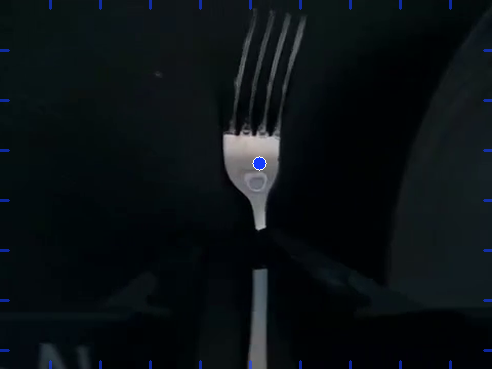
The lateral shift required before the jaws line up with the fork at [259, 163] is 0.6 cm to the right.
